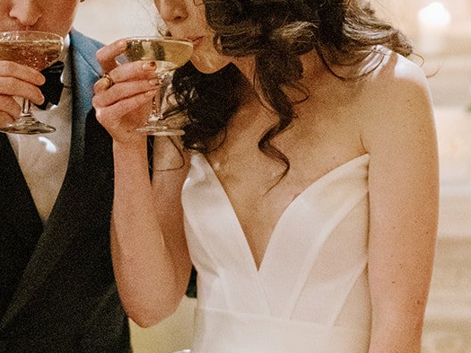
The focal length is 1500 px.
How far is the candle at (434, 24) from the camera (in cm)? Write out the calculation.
Edge pixels: (432, 0), (437, 54)
Physical span ≈ 21.3 cm
Span in the image = sqrt((437 - 432)^2 + (54 - 0)^2) = 54 px
Depth = focal length * physical span / span in the image = 1500 * 21.3 / 54 = 591.7 cm
